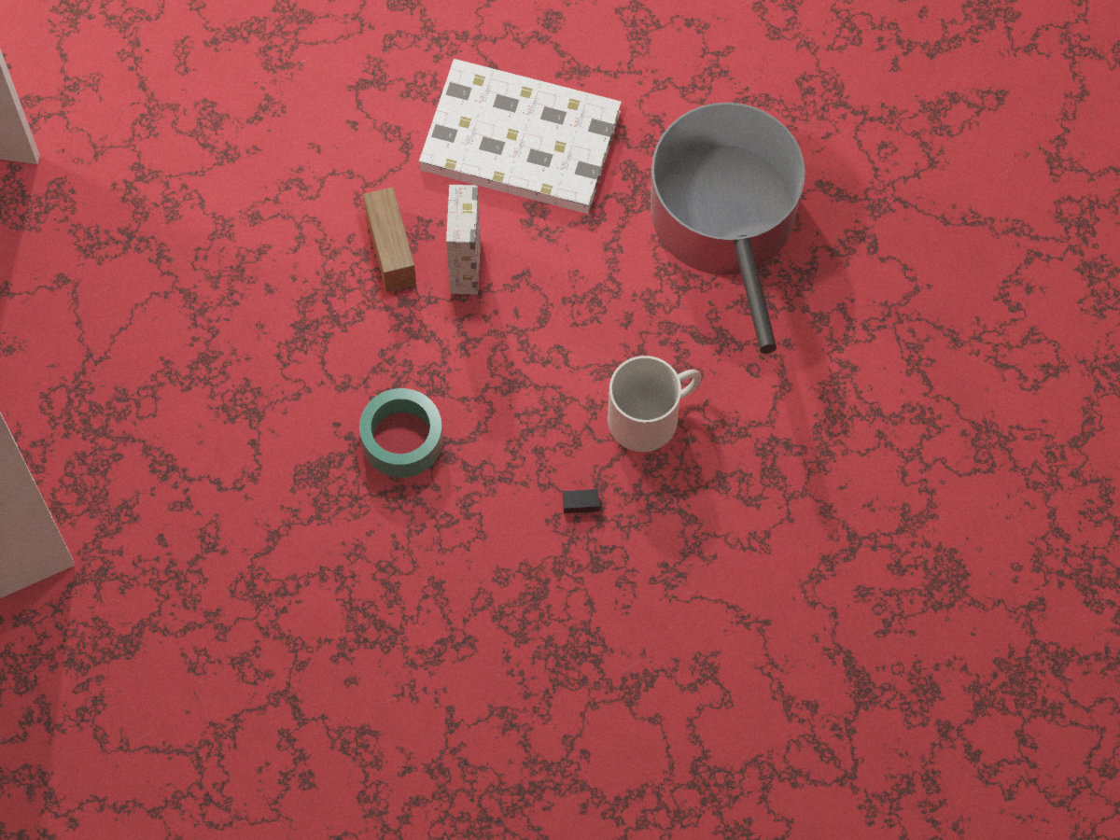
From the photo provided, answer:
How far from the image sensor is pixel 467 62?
12.355 feet

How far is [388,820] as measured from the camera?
337.6 cm

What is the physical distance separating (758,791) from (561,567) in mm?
378

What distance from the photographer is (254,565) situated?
3496 millimetres

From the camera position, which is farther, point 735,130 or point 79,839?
point 735,130

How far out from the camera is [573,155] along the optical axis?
3.683 m

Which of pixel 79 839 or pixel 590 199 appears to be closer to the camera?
pixel 79 839

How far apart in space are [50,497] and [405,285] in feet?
1.769

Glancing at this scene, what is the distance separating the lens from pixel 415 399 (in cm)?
353.0

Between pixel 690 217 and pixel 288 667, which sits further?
pixel 690 217

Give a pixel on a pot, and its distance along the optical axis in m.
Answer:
[728,195], 3.689 m

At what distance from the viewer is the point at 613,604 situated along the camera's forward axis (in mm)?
3480

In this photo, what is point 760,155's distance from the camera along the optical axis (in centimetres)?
371.0

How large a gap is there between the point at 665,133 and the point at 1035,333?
55.4 cm

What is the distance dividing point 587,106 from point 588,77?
0.067 m

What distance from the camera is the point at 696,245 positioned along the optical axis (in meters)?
3.581

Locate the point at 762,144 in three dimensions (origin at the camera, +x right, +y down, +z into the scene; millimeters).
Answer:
(271, -370, 3681)

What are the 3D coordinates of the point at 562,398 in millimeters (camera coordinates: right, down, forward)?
(3, -29, 3584)
